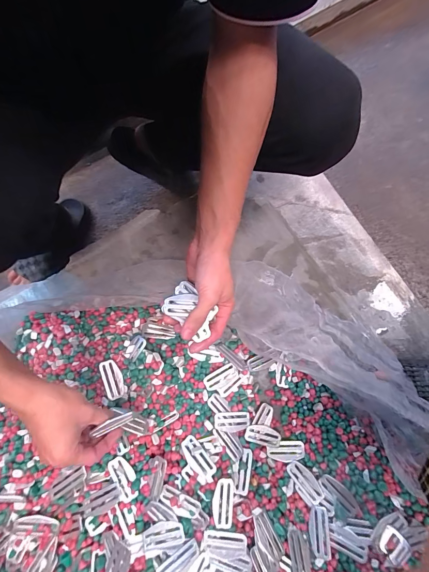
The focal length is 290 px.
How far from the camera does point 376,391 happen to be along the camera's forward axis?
1.326ft

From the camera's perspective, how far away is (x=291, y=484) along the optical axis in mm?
457

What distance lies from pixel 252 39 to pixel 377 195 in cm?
61.9

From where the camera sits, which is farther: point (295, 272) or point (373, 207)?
point (373, 207)

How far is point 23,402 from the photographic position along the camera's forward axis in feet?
1.02

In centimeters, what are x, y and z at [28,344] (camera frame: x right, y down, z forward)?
(-31.6, 10.0, 49.7)

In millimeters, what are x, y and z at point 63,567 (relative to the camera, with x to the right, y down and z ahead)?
(-219, 407, 423)

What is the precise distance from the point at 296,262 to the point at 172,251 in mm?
234

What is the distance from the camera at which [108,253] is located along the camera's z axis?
555 mm

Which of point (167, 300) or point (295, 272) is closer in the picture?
point (167, 300)

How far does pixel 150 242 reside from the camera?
1.810ft

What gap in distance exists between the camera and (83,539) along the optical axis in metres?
0.41

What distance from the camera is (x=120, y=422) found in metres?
0.38

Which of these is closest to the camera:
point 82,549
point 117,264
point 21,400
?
point 21,400

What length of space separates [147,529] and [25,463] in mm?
201

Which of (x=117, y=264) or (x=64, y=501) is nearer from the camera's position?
(x=64, y=501)

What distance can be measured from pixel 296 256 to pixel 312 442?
31.8 centimetres

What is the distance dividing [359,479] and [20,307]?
60.3 centimetres

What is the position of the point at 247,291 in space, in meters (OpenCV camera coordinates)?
(0.053, 0.009, 0.464)

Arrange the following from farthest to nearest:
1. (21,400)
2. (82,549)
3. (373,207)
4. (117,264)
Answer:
(373,207) → (117,264) → (82,549) → (21,400)

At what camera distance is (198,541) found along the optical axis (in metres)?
0.41

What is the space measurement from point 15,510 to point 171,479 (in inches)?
8.90

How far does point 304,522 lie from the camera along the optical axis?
1.431 feet
